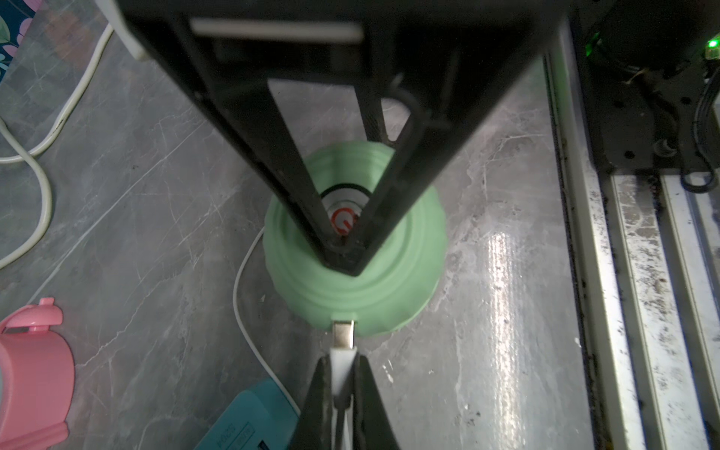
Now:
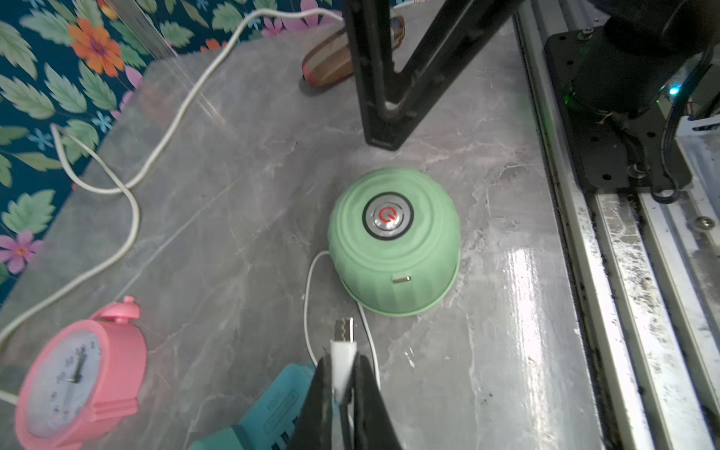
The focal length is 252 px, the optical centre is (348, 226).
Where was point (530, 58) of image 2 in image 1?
out of view
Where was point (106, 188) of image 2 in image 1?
[3, 156]
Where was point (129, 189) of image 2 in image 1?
[35, 157]
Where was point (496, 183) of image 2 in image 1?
[495, 158]
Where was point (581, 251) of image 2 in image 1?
[589, 245]
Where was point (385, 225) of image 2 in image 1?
moved
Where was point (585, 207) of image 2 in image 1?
[598, 191]
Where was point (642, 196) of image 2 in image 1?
[666, 179]
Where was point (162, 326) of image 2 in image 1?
[92, 334]
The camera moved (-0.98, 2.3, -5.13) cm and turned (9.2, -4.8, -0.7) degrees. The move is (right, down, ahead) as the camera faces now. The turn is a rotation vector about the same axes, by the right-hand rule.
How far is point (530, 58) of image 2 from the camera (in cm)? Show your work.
Same point in image 1: out of view, so can't triangulate
Depth by eye ≈ 31.2 cm
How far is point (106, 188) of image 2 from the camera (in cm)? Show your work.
Same point in image 1: (3, 156)
Lens distortion: small
With the camera's turn undone = (3, 156) rotated by (-9.2, 4.8, 0.7) degrees = (67, 199)
Disparity in x = 67 - 106 = -39 px
Pixels from centre = 67 - 348 = -281 px
Depth = (focal length * move right - pixels from centre * move ahead) / disparity = (252 * (-0.98) - (-281) * (-5.13)) / (-39) = (-246.96 - 1441.53) / (-39) = -1688.49 / (-39) = 43.3 cm
